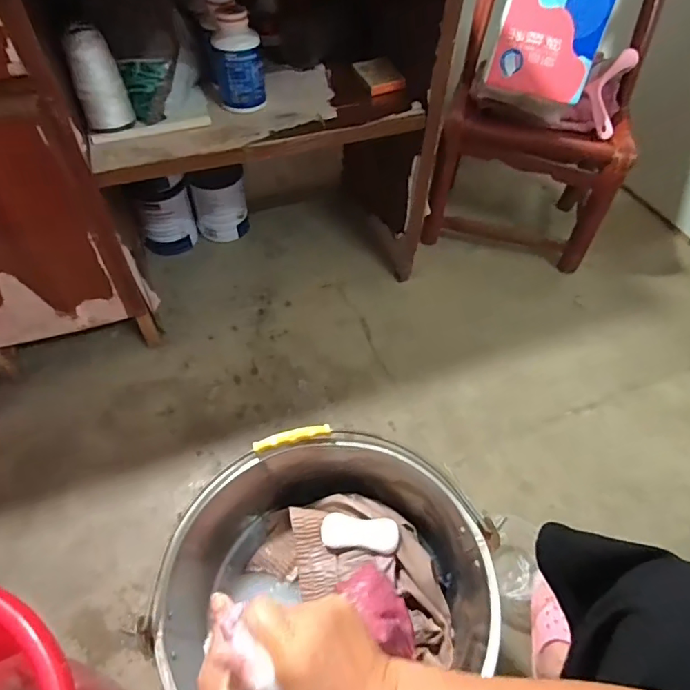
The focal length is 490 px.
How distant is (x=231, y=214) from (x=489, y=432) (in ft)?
2.529

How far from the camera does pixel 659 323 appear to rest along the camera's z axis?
3.441 feet

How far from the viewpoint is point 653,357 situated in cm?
100.2

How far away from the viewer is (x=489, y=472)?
2.814 feet

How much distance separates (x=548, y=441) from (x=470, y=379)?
0.192 metres

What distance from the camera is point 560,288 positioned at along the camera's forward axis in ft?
3.658

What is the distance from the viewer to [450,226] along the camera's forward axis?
48.15 inches

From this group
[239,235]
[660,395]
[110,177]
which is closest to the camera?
[110,177]

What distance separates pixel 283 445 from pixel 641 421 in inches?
27.92

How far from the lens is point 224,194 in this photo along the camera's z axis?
1142mm

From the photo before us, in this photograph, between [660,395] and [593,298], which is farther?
[593,298]

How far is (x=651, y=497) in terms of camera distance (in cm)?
84.7

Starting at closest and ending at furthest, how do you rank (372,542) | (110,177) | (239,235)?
(372,542) → (110,177) → (239,235)

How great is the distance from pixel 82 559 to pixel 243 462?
16.70 inches

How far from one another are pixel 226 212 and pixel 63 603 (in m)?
0.842

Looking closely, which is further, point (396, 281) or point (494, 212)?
point (494, 212)

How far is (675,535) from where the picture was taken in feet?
2.692

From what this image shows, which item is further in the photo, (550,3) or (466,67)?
(466,67)

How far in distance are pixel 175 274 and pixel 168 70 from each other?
0.482m

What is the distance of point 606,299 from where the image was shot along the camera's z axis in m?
1.107

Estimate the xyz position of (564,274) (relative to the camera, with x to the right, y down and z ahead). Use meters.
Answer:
(0.515, -0.165, 1.151)

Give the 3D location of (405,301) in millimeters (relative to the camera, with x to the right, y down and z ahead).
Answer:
(137, -99, 1111)

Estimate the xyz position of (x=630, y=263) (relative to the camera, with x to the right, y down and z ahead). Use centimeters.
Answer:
(67.4, -19.2, 115.7)
